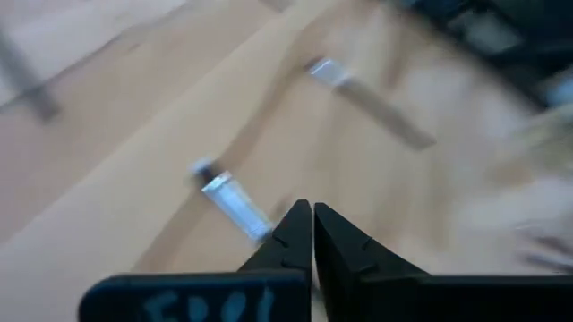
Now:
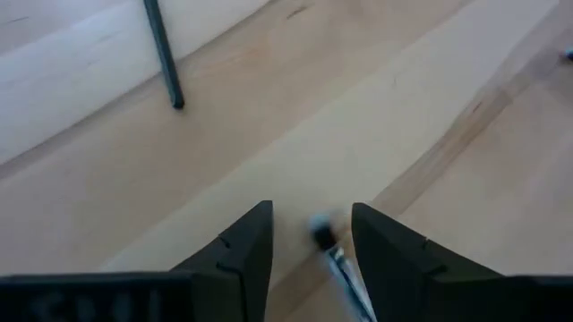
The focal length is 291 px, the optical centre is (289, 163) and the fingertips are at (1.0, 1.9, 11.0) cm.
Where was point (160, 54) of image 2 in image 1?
[15, 83]
